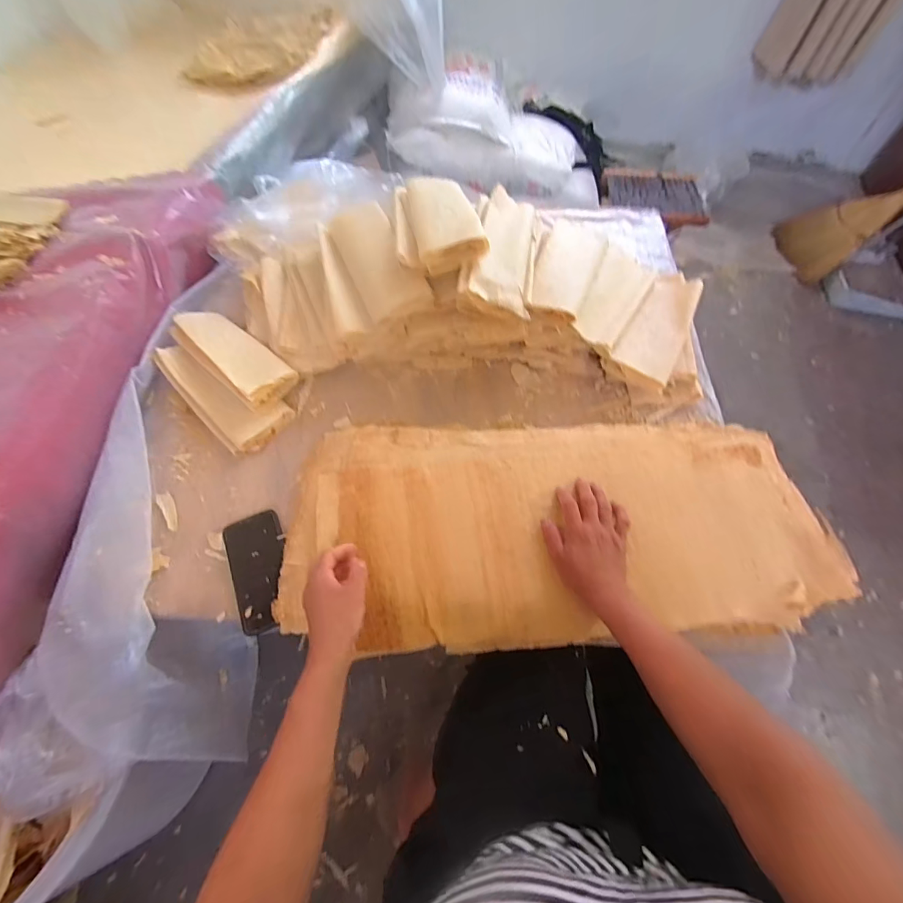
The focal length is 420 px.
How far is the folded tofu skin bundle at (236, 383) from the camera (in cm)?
73.2
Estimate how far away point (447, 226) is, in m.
0.719
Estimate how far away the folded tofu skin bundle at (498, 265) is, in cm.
73.3
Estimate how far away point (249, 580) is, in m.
0.586
